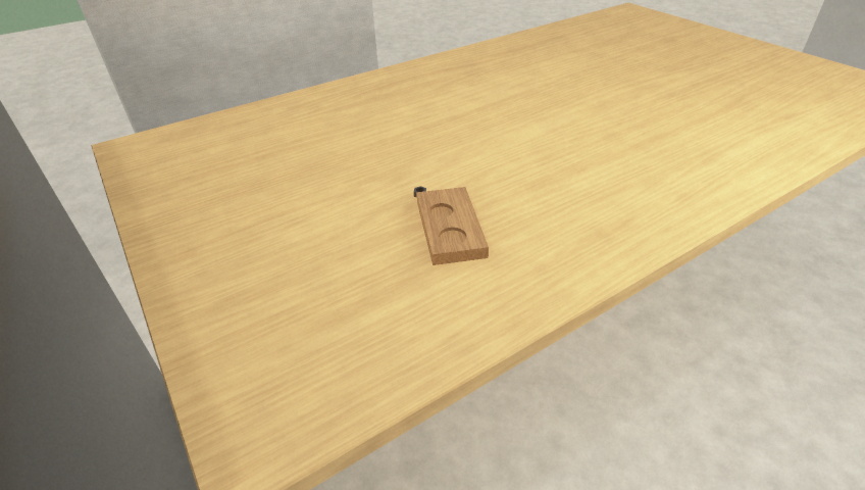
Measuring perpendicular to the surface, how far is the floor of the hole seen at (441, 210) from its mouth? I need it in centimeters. 0.6 cm
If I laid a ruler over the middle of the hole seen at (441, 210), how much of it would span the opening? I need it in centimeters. 3.6 cm
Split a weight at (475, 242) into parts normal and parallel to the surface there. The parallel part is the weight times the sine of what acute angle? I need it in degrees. 0°
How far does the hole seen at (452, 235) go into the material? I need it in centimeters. 0.6 cm
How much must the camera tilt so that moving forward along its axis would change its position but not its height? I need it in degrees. 40°
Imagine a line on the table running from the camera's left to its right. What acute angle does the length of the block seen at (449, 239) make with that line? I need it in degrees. 81°
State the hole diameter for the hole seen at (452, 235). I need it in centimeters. 3.9 cm
